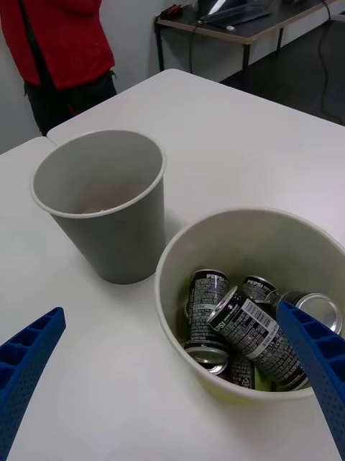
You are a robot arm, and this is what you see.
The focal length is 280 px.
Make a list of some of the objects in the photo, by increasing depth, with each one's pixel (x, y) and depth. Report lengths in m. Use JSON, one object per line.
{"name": "light green bucket", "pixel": [287, 250], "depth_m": 0.361}
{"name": "gray bucket", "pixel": [104, 189], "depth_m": 0.568}

